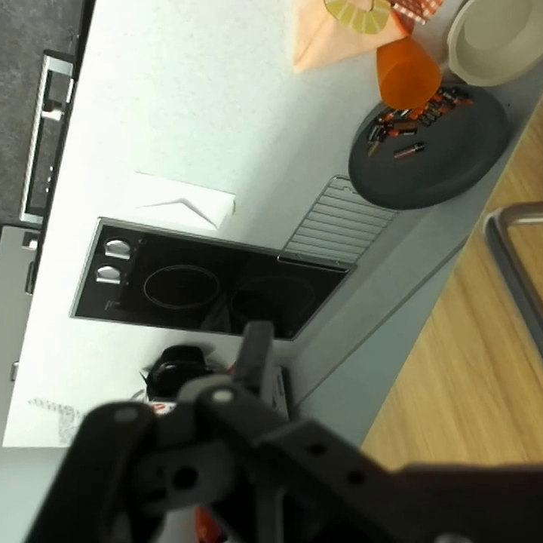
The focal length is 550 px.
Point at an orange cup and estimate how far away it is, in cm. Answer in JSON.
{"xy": [407, 69], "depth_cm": 70.2}
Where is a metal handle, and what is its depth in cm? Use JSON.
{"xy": [541, 330], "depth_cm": 16.1}
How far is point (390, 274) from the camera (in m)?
1.136
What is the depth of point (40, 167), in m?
1.175
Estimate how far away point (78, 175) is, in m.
0.835
